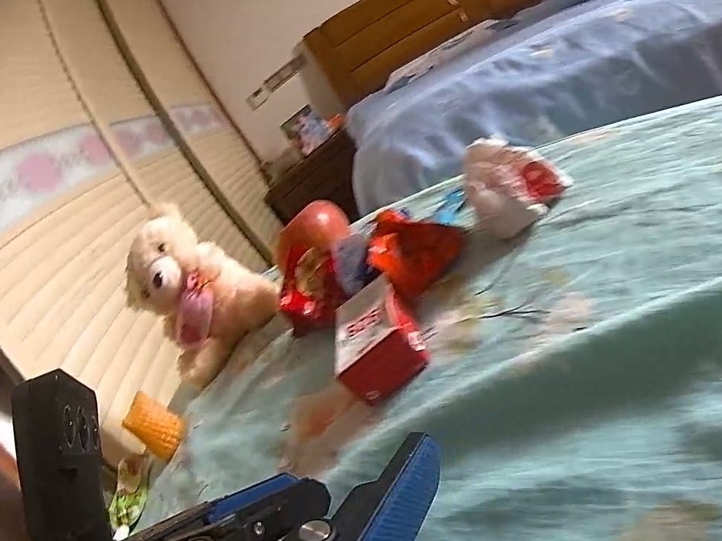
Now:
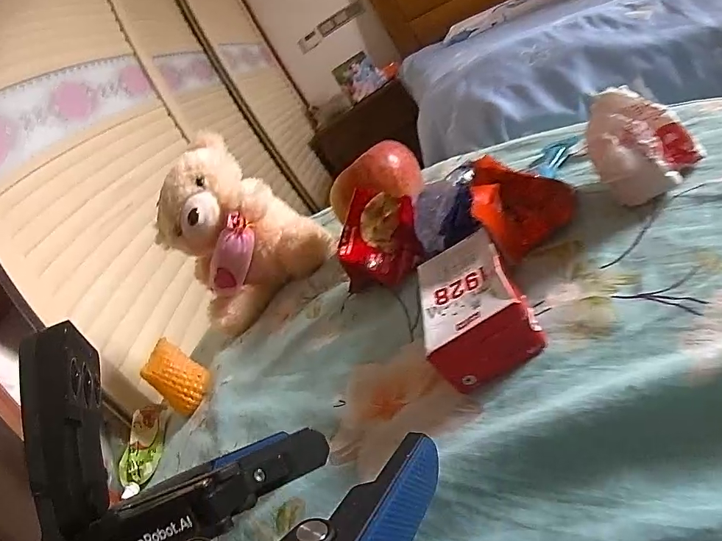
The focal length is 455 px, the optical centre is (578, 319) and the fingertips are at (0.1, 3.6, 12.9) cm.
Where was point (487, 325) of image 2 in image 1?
[378, 349]
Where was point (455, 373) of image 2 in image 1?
[362, 391]
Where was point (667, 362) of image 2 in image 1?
[505, 363]
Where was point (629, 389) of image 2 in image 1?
[475, 385]
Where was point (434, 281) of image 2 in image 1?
[348, 319]
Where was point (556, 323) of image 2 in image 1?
[439, 343]
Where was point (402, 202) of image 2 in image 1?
[328, 255]
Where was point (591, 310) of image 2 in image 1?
[465, 330]
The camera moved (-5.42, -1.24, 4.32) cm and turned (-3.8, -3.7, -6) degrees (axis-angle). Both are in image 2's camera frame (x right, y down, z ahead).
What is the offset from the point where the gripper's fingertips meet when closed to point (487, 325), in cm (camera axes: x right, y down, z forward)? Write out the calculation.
Same point in image 1: (378, 349)
Lens distortion: too large to triangulate
Estimated depth ≈ 19.3 cm
Right of the camera = (x - centre x) × depth / focal length = (487 - 578) × 19.3 / 455 = -3.9 cm
Down from the camera = (y - centre y) × depth / focal length = (325 - 319) × 19.3 / 455 = 0.3 cm
Offset = (right, down, depth) - fingertips = (-3.9, 0.3, 19.3) - (0.1, 3.6, 12.9) = (-4.0, -3.3, 6.4) cm
Between the fingers? no
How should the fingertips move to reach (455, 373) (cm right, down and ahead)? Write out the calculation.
Same point in image 1: (362, 391)
Lens distortion: too large to triangulate
Estimated depth ≈ 20.1 cm
Right of the camera ≈ -5.6 cm
Down from the camera ≈ 2.5 cm
Offset = (right, down, depth) - fingertips = (-5.6, 2.5, 20.1) - (0.1, 3.6, 12.9) = (-5.7, -1.1, 7.2) cm
Between the fingers? no
